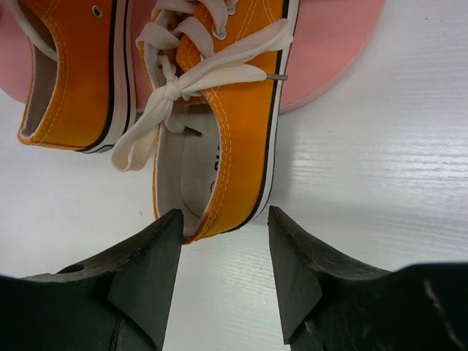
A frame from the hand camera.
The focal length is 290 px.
Input: camera frame (x right, y down, z forward): where is the shoe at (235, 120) relative to the fingertip point, in inches?
Output: (0.2, -1.9, 0.1)
